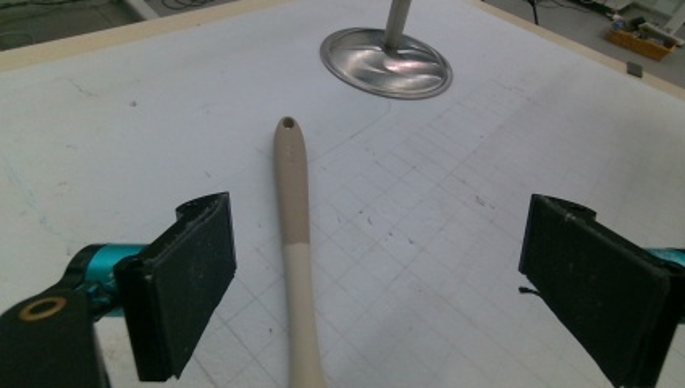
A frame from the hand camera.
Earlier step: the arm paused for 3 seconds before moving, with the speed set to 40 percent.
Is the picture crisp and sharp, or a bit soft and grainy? A bit soft and grainy
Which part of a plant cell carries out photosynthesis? The chloroplast
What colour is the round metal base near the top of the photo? Silver
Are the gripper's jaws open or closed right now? Open
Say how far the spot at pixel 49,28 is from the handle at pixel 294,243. 186.8 cm
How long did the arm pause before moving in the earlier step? 3 seconds
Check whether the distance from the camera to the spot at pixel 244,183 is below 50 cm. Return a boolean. true
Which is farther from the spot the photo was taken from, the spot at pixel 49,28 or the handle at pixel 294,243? the spot at pixel 49,28
